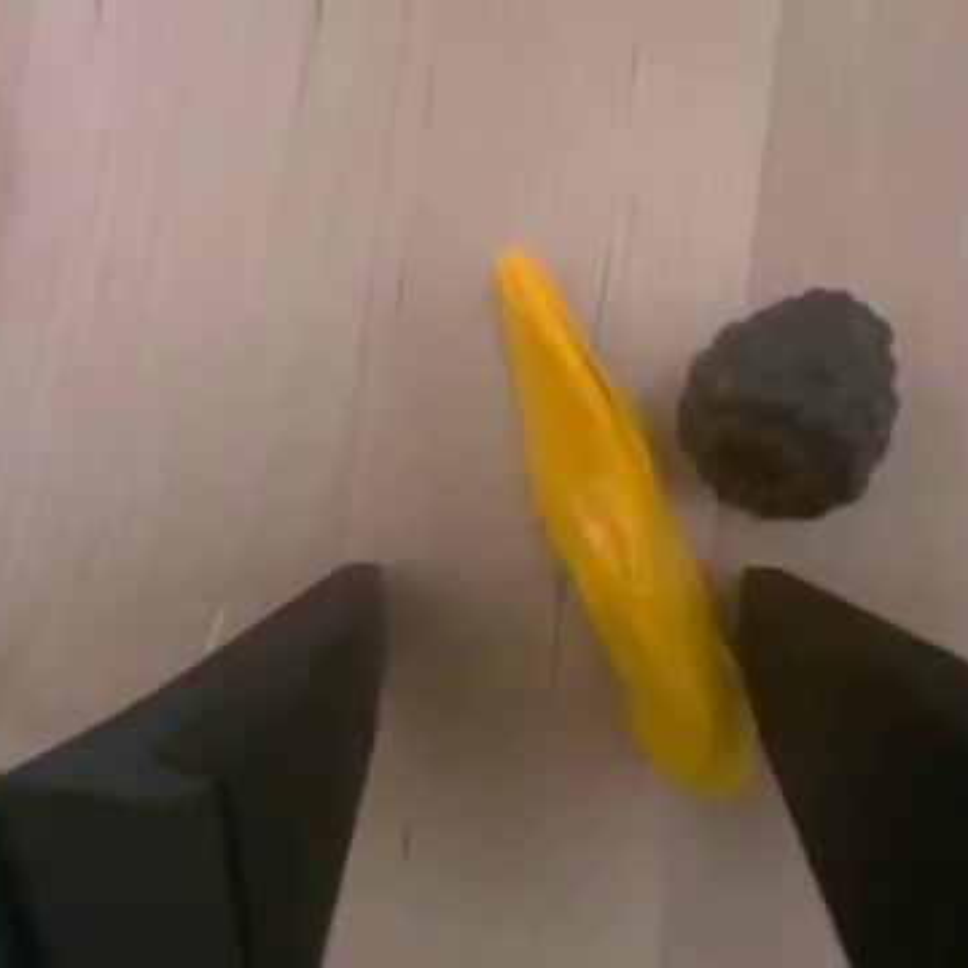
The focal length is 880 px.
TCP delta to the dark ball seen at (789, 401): right: 0.8 in, then up: 1.2 in, then back: 0.3 in
